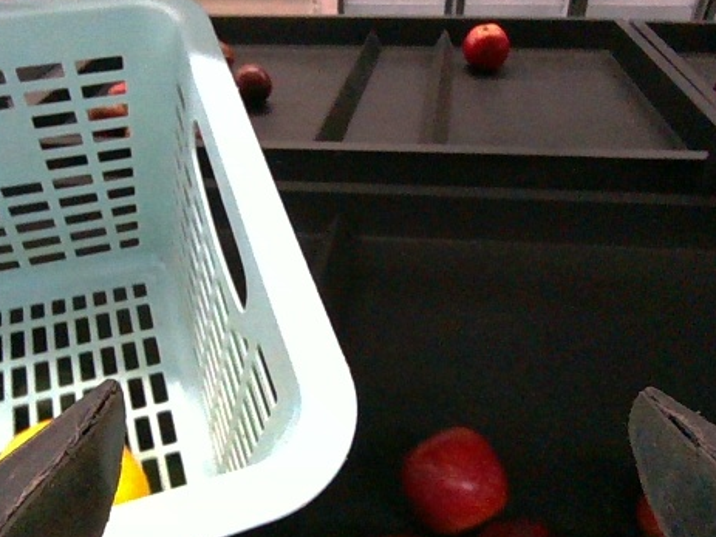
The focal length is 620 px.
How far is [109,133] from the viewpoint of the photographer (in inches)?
14.42

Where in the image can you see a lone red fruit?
[484,45]

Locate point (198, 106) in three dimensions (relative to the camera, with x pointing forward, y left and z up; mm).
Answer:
(282, 74, 75)

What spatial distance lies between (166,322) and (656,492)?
35.8cm

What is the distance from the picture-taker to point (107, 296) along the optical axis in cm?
42.2

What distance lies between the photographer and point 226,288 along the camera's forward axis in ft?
0.912

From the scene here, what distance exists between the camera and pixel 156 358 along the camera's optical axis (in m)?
0.396

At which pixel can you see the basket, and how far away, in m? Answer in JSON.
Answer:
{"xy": [282, 356], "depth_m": 0.213}

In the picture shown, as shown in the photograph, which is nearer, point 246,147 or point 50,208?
point 246,147

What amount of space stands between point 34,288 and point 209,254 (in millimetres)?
191

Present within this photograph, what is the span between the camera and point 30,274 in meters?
0.409

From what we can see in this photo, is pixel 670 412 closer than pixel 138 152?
Yes

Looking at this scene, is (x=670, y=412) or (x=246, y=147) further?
(x=246, y=147)

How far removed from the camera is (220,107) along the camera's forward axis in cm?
27.6

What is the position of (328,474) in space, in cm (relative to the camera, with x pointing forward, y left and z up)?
(17.9, 0.9, -6.0)

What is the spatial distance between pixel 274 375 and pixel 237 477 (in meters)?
0.053

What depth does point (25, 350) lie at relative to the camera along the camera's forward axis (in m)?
0.393

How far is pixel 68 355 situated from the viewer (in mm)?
391

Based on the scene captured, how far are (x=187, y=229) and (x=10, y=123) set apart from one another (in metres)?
0.117
